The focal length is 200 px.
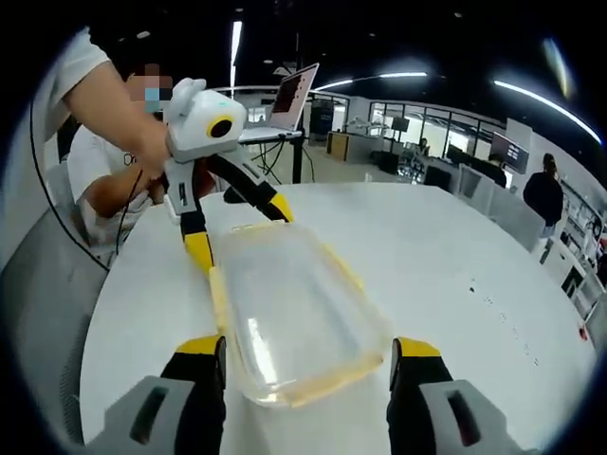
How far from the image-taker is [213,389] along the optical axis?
0.201ft

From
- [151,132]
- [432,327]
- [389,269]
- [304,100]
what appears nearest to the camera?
[151,132]

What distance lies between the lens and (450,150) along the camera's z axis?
10.940ft

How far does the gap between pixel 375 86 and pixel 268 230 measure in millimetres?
6535

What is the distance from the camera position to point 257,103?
187.40 inches

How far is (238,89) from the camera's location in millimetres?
4391

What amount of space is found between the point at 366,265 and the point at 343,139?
15.963 ft

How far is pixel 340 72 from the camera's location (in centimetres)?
395.3

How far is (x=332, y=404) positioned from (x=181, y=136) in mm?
276

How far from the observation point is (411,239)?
0.37m

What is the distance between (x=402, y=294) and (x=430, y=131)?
6.11 m

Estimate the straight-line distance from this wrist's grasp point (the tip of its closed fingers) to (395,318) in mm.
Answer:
135

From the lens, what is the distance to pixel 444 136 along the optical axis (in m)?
3.93

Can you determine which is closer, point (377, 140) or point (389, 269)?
point (389, 269)

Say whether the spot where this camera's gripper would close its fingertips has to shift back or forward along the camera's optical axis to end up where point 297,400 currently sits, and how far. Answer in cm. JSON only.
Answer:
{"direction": "back", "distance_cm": 2.0}

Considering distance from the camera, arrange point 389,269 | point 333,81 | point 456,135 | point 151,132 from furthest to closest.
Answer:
1. point 333,81
2. point 456,135
3. point 389,269
4. point 151,132

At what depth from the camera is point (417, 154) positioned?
164.73 inches

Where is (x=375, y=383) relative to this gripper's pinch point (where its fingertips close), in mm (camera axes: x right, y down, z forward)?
(56, 79, 20)

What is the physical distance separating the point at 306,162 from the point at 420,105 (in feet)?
13.68

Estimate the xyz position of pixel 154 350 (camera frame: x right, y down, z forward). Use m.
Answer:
(-0.161, 0.116, 0.146)

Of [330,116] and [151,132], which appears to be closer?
[151,132]

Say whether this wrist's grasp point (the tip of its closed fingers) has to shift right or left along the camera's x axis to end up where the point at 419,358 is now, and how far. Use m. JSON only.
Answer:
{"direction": "right", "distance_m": 0.045}

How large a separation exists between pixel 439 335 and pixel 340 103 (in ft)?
22.26

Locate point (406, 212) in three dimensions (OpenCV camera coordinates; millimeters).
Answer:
(272, -80, 482)

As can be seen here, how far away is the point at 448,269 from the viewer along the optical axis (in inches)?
11.58

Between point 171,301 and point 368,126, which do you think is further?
point 368,126

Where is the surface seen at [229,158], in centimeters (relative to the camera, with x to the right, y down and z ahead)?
(-8.8, -9.9, 21.0)
